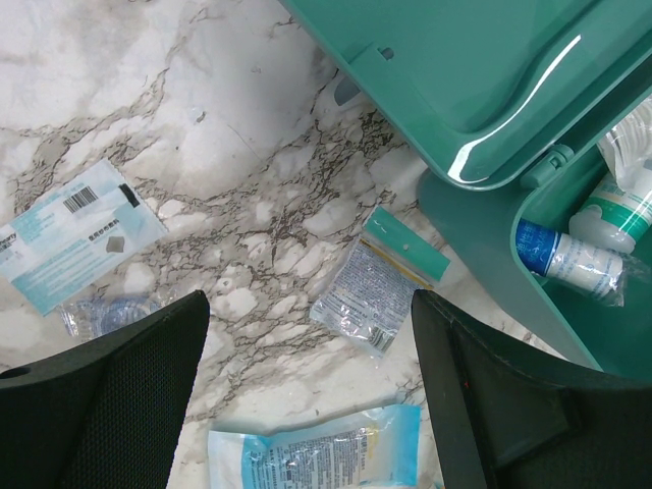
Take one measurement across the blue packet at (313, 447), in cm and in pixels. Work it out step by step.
Actual span ≈ 17.2 cm
Edges: (208, 450), (417, 445)
Span in the image = √((417 - 208)² + (450 - 445)²) = 209 px
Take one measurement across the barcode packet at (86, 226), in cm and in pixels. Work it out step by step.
Actual span ≈ 10.0 cm
Edges: (8, 278), (136, 194)
Span in the image = √((136 - 8)² + (278 - 194)²) = 153 px
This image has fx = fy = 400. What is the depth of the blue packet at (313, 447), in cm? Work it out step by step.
Distance = focal length · actual span / span in the image = 400 · 17.2 / 209 = 32.9 cm
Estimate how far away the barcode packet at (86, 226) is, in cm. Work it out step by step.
Distance = focal length · actual span / span in the image = 400 · 10.0 / 153 = 26.1 cm
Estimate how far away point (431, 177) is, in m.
0.262
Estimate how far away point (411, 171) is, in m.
0.288
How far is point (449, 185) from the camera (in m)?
0.226
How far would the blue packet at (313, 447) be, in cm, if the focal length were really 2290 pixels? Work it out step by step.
Distance = focal length · actual span / span in the image = 2290 · 17.2 / 209 = 188.5 cm
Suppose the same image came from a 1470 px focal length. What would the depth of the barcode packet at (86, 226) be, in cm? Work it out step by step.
Distance = focal length · actual span / span in the image = 1470 · 10.0 / 153 = 96.1 cm
